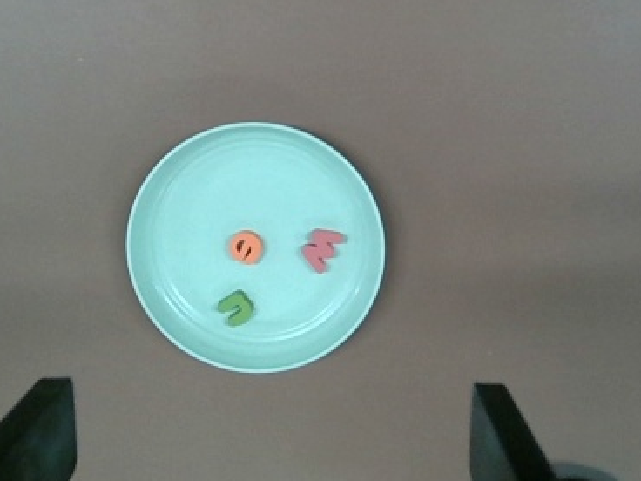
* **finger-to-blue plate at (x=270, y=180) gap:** 363 mm
